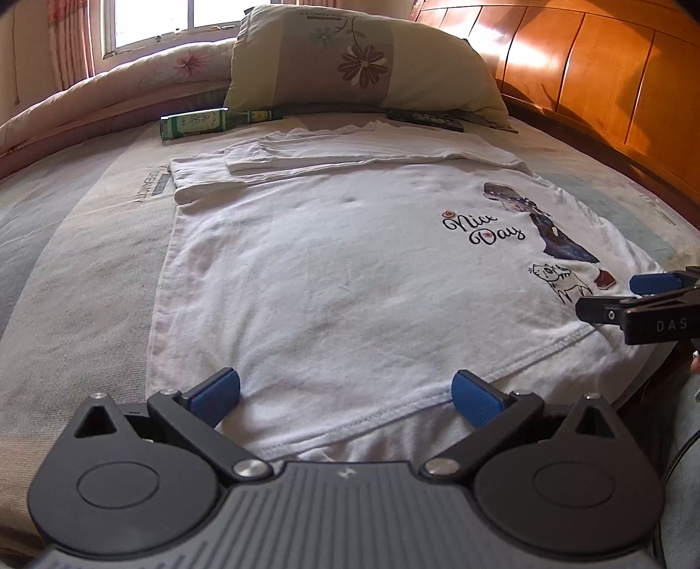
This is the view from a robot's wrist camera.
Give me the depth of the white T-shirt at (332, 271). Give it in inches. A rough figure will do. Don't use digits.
eight inches

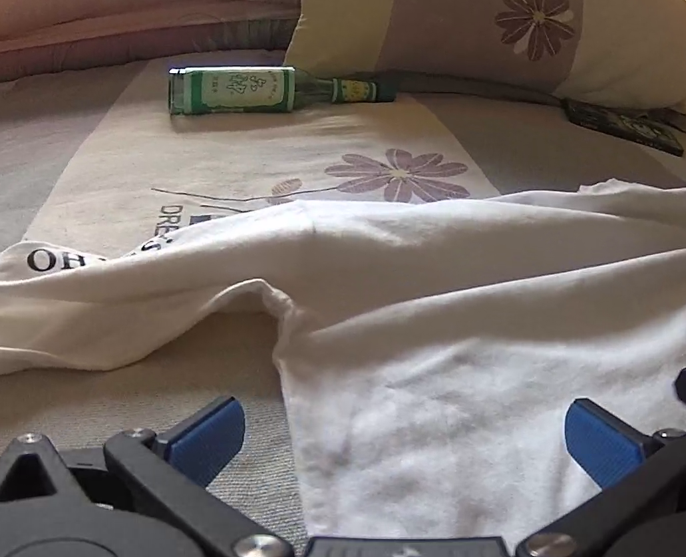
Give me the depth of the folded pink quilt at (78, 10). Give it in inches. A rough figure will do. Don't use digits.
twenty-four inches

